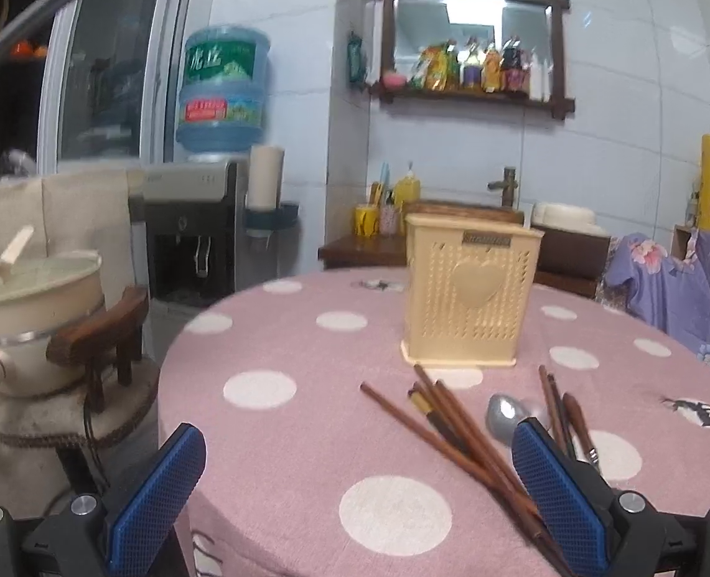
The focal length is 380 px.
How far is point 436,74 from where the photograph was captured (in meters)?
1.215

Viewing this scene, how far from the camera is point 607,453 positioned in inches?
9.64

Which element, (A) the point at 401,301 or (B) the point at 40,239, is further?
(B) the point at 40,239

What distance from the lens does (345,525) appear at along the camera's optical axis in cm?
19.1

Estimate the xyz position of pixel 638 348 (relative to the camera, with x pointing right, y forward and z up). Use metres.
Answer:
(0.430, 0.458, -0.083)

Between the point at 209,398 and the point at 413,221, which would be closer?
the point at 209,398

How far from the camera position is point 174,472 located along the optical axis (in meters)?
0.082

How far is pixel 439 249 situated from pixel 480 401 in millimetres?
152

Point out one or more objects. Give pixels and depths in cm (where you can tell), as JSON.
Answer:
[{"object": "cream perforated utensil holder", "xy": [470, 296], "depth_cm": 38.4}, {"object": "wooden chair", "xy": [109, 333], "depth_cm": 43.5}, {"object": "cream pot", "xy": [28, 296]}, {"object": "round pink polka-dot table", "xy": [296, 458], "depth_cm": 25.0}, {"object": "water dispenser", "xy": [196, 234]}]

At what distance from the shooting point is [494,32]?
46.30 inches

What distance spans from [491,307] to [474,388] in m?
0.091

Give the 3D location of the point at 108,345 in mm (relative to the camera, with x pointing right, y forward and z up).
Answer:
(-331, 431, -71)

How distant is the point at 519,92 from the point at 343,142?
2.122ft

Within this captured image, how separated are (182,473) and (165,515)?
1.4cm

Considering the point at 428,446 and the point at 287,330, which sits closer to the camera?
the point at 428,446

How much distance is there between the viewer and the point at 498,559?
0.534ft

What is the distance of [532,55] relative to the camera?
109.0 centimetres

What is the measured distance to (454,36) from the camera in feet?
4.037
